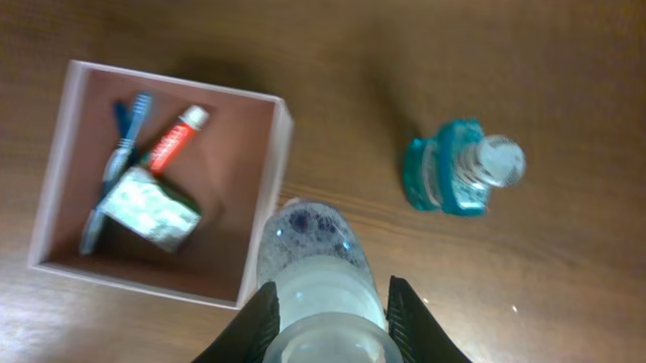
Align with the red-and-white toothpaste tube: left or right?
[A] left
[B] right
-> [A] left
Is the bottle near 462,161 on the gripper's right or left side?
[A] left
[B] right
-> [B] right
How far is the red-and-white toothpaste tube in front of your fingers, counting only the gripper's forward direction?
[A] 277 mm
[B] 145 mm
[C] 531 mm
-> [A] 277 mm
